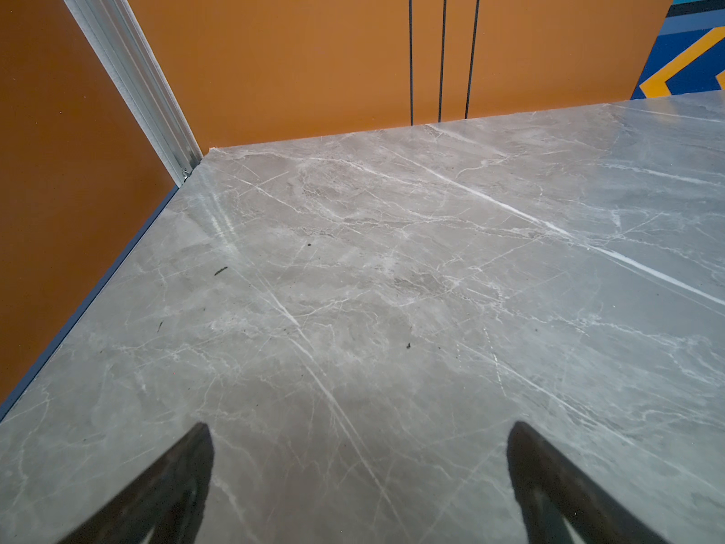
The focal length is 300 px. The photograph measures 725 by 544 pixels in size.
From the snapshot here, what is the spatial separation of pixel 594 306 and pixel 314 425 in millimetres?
186

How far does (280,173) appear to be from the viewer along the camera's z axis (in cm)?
36.1

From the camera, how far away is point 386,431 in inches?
6.47

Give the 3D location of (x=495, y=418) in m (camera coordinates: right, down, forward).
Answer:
(0.069, 0.071, 0.161)

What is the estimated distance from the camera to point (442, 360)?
0.185 m

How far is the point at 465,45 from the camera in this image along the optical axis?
358 millimetres

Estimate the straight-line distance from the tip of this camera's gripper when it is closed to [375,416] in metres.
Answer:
0.079

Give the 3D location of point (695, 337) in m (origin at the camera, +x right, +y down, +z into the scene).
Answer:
(0.189, 0.034, 0.174)

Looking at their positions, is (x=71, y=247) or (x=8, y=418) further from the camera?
(x=71, y=247)

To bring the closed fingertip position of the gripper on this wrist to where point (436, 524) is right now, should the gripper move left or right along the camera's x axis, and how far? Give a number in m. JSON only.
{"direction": "right", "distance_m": 0.034}

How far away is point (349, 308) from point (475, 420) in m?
0.102

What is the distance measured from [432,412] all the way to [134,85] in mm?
484

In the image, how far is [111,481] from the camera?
16.7 cm

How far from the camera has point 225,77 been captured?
395 mm

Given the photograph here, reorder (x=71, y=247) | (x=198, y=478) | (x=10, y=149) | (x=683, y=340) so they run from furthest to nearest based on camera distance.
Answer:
(x=71, y=247)
(x=10, y=149)
(x=683, y=340)
(x=198, y=478)

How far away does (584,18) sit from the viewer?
33.5 cm

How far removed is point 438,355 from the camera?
0.615ft

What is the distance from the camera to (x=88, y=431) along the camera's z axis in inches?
7.35

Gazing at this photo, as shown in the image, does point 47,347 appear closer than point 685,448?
No

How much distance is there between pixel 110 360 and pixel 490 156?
37.5 cm

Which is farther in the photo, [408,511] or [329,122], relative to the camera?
[329,122]

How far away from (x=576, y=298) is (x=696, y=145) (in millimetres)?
234

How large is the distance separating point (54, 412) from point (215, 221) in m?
0.184

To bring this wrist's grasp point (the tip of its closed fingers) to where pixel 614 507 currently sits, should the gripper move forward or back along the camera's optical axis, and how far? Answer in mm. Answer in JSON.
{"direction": "back", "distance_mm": 32}

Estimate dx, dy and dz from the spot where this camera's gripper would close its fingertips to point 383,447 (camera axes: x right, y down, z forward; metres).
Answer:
(0.012, 0.035, 0.064)

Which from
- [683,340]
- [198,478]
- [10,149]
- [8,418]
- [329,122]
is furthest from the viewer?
[329,122]

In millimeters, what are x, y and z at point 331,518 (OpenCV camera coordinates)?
(-14, 107, 144)
